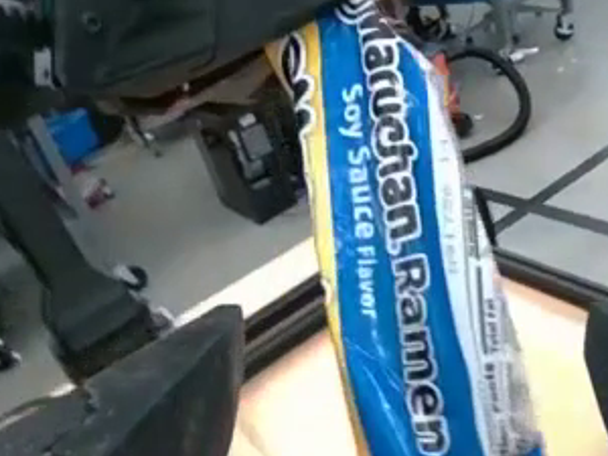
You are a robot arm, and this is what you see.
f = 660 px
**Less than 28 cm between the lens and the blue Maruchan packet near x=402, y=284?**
Yep

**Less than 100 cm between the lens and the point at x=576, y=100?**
Nope

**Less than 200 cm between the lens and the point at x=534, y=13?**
Nope

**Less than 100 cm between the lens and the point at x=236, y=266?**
Nope

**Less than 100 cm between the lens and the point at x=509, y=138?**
Nope

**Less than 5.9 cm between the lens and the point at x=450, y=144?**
Nope

